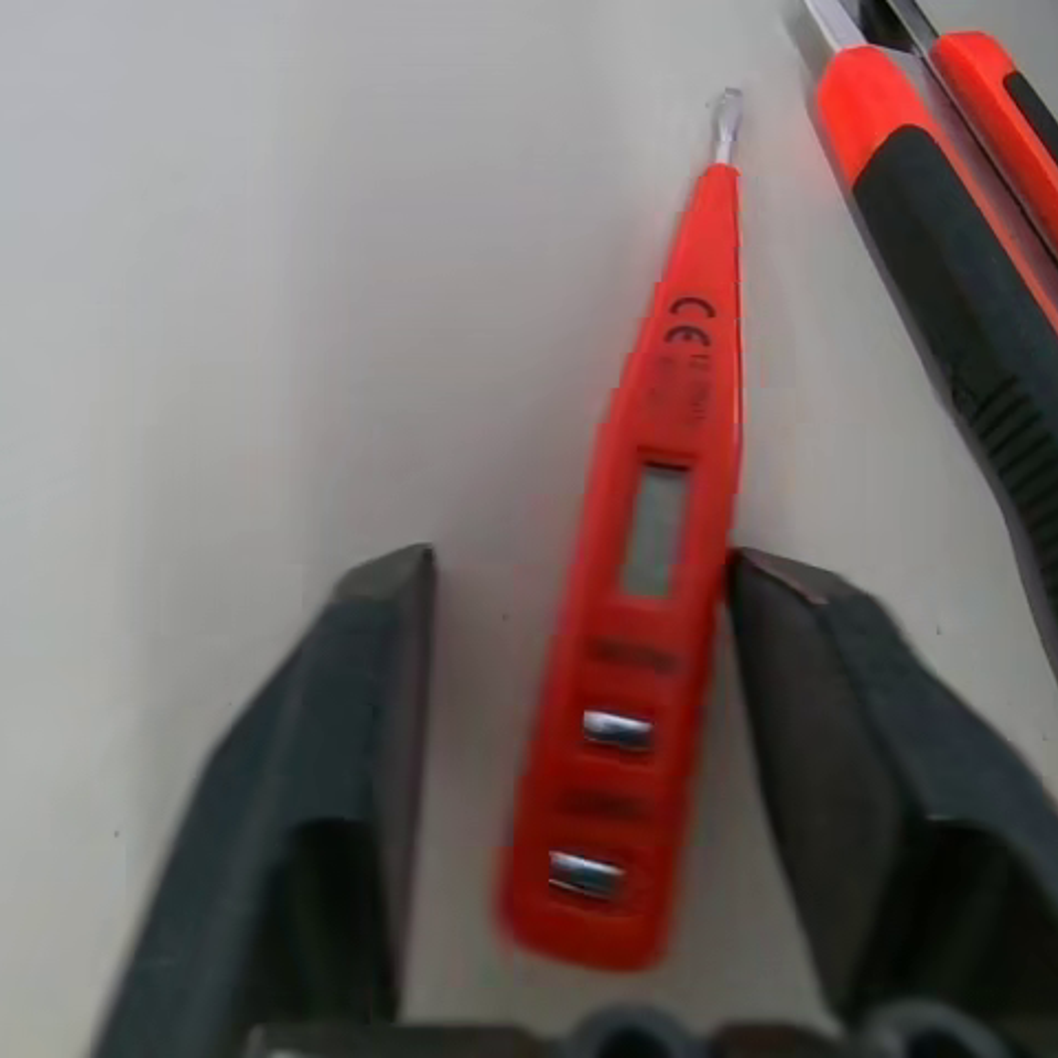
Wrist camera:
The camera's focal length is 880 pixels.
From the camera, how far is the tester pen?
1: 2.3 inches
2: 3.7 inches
2
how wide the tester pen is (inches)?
0.6 inches
